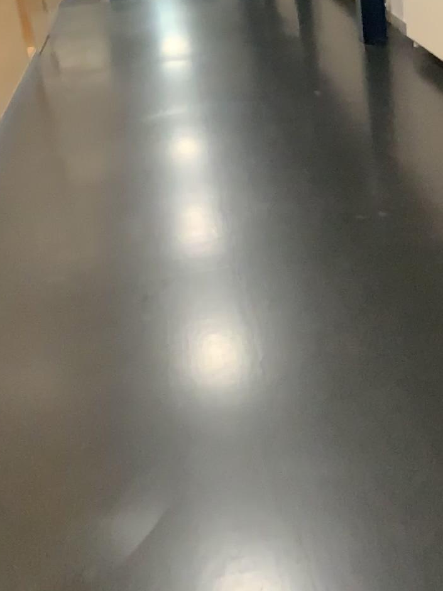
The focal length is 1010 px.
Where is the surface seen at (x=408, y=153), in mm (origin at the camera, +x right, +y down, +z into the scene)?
(788, -601, 4265)

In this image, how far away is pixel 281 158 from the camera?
4474 mm

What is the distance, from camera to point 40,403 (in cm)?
284

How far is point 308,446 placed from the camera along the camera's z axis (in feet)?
8.15

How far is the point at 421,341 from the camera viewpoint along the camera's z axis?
2846 millimetres

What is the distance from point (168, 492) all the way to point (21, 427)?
553mm

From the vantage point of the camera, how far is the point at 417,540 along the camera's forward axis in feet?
6.97

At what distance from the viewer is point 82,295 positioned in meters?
3.47

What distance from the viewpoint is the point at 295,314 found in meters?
3.11

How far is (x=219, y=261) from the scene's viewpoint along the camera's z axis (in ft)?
11.6

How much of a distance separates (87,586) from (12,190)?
2.80 metres

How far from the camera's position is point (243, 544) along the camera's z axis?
218cm

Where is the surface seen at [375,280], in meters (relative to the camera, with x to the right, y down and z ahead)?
(0.49, -0.05, 3.23)

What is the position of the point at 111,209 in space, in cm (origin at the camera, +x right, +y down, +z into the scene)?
(-46, -36, 421)
